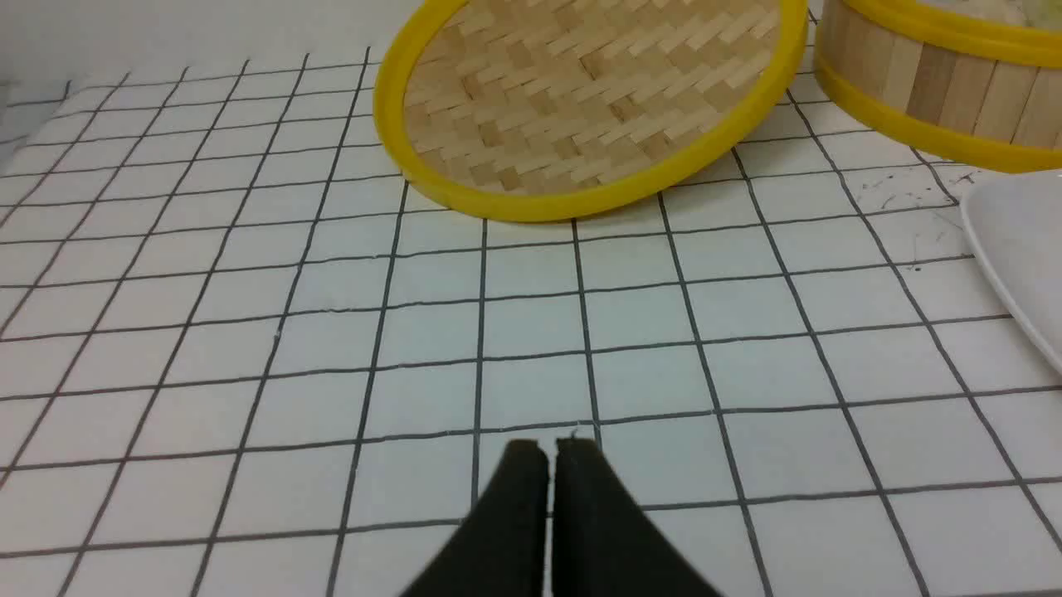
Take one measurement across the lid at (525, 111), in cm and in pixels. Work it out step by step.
Actual span ≈ 23.0 cm
Edge pixels: (373, 111), (769, 111)
Span in the image = 769 - 373 = 396 px
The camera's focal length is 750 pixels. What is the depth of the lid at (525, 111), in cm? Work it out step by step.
Distance from the camera = focal length × actual span / span in the image = 750 × 23.0 / 396 = 43.6 cm
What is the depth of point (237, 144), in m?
0.482
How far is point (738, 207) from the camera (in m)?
0.388
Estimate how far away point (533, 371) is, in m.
0.315
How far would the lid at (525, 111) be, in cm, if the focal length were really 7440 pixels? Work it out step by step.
Distance from the camera = focal length × actual span / span in the image = 7440 × 23.0 / 396 = 432.1 cm
